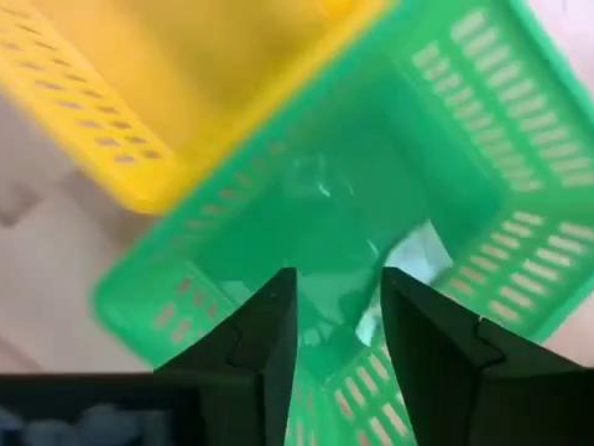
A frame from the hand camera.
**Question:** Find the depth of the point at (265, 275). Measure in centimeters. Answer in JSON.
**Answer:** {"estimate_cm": 17.1}

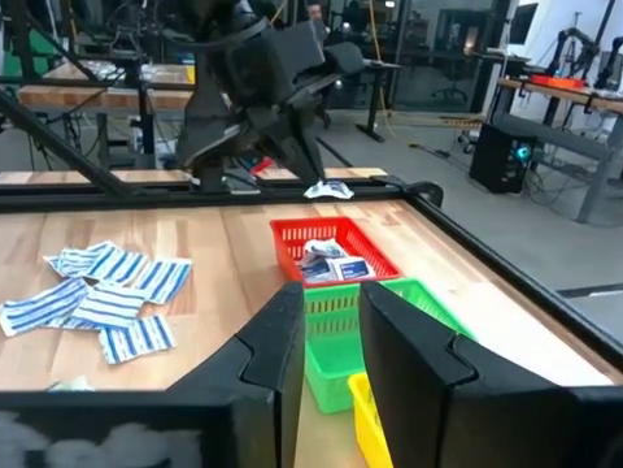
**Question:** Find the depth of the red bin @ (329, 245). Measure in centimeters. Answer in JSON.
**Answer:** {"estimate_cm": 52.1}

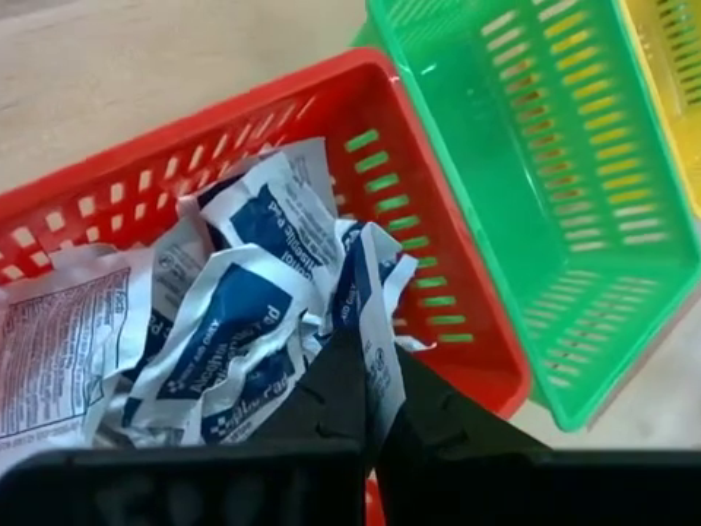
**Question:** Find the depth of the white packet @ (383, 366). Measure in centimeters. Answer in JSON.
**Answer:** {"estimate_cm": 8.5}

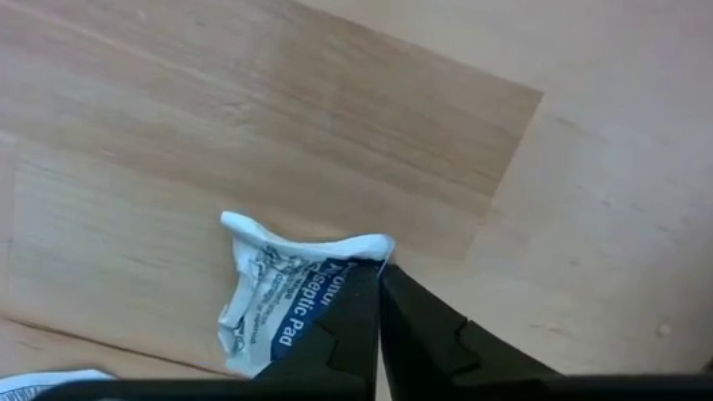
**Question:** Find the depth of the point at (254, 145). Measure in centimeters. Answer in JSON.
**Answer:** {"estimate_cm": 8.8}

